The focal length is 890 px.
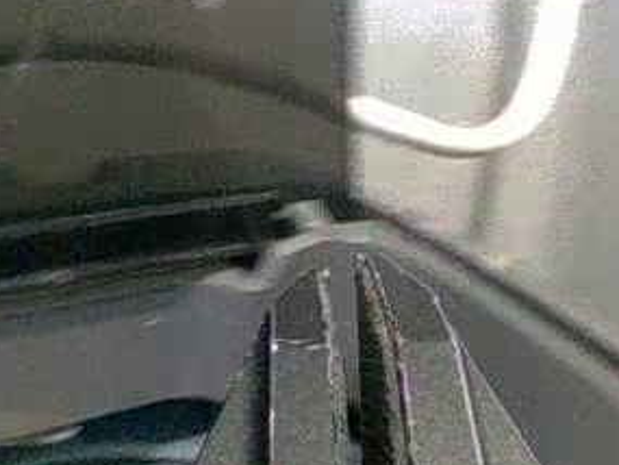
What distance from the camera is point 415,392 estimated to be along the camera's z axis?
83mm

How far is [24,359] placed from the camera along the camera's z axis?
38.3 centimetres

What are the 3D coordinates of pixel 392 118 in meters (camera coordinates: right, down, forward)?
(0.043, -0.061, 0.474)

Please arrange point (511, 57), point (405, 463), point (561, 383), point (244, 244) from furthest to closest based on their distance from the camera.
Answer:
point (511, 57)
point (244, 244)
point (561, 383)
point (405, 463)

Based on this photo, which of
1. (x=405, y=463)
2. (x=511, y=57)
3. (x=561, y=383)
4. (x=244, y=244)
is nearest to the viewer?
(x=405, y=463)

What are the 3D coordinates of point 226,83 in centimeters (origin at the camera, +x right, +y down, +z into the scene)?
(-4.1, -7.3, 42.6)

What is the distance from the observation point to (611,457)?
0.34 meters

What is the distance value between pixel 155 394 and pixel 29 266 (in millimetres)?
94

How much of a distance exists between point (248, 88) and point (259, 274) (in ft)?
0.30

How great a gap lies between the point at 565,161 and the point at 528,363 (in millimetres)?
460

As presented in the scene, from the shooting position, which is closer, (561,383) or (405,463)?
(405,463)

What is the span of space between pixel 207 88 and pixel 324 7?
0.240 ft

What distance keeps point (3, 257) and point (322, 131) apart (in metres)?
0.18

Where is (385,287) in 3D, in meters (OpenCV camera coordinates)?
(0.008, 0.006, 0.095)

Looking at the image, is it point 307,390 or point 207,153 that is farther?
point 207,153

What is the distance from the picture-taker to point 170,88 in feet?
1.35

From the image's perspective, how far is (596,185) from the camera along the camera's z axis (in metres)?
0.78

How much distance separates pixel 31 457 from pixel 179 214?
5.44 inches

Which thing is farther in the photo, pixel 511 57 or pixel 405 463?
pixel 511 57

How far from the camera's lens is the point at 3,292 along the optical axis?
0.37m

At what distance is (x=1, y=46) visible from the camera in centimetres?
36.0

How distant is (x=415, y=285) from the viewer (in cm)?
9.6

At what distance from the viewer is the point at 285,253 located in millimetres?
433
